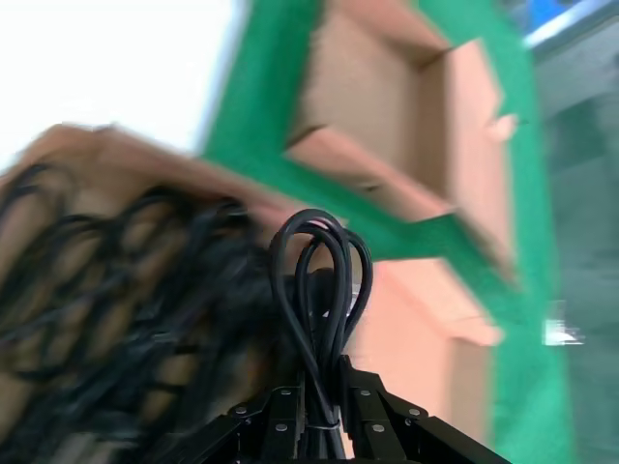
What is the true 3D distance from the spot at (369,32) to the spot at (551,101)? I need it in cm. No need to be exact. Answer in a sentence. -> As the crow flies, the spot at (369,32) to the spot at (551,101) is 328 centimetres.
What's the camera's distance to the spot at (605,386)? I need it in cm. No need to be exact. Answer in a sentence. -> The spot at (605,386) lies at roughly 213 centimetres from the camera.
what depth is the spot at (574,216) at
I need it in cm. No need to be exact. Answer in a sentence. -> The spot at (574,216) sits 261 centimetres from the camera.
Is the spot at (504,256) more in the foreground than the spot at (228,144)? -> nope
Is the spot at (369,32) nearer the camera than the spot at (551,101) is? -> yep
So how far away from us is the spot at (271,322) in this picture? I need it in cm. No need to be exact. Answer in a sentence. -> The camera is separated from the spot at (271,322) by 27 centimetres.
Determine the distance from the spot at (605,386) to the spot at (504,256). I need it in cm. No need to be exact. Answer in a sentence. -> The actual distance between the spot at (605,386) and the spot at (504,256) is close to 241 centimetres.
